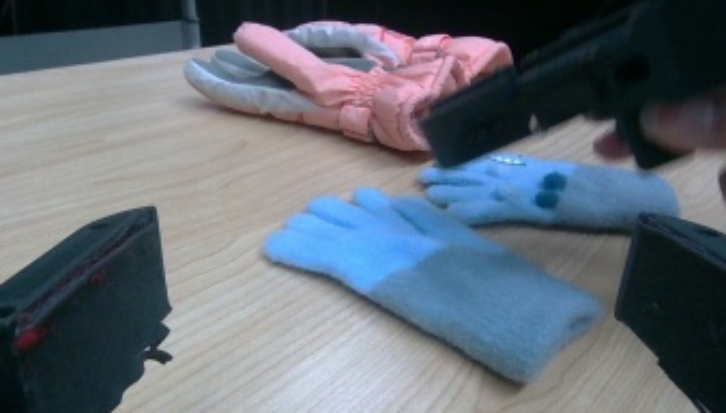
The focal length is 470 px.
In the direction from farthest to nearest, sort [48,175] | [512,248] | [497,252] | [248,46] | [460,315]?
[248,46] > [48,175] > [512,248] > [497,252] > [460,315]

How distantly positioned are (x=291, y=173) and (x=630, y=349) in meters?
0.19

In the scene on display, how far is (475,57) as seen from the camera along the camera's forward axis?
0.37m

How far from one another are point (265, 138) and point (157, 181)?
0.08 m

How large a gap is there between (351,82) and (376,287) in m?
0.17

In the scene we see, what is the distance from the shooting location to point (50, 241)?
20.8 centimetres

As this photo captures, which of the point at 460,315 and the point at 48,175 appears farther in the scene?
the point at 48,175

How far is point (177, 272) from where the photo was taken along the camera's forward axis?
0.20 m

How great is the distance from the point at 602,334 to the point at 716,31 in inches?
4.48

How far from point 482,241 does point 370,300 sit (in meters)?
0.06

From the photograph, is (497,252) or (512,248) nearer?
(497,252)

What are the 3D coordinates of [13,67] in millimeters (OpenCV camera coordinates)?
(-990, -393, 1284)

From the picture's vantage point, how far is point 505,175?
0.922 ft

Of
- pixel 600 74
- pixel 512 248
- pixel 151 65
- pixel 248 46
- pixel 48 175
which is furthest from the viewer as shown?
pixel 151 65

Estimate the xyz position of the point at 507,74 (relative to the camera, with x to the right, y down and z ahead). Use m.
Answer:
(0.052, -0.048, 0.170)

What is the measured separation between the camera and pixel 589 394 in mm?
160

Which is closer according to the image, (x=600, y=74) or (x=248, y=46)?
(x=600, y=74)

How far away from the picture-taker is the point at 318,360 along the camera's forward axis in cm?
16.4

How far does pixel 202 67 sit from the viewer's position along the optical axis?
35.4 cm

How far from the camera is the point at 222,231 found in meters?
0.23

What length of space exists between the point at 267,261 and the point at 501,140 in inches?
4.38

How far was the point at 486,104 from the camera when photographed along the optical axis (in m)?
0.17

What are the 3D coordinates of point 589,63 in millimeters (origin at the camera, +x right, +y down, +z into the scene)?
(67, -42, 140)
